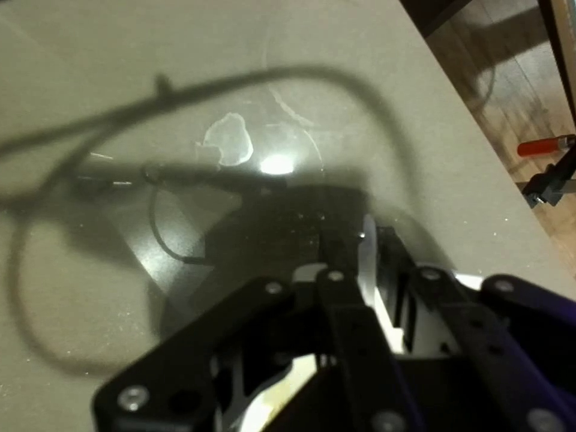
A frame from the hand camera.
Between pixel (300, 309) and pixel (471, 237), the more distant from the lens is pixel (471, 237).
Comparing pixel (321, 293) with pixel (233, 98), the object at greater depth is pixel (233, 98).
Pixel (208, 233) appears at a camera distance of 9 inches.
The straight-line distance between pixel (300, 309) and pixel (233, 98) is 6 inches.
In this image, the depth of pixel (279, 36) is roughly 9 inches.
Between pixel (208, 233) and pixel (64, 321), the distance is 3 inches.
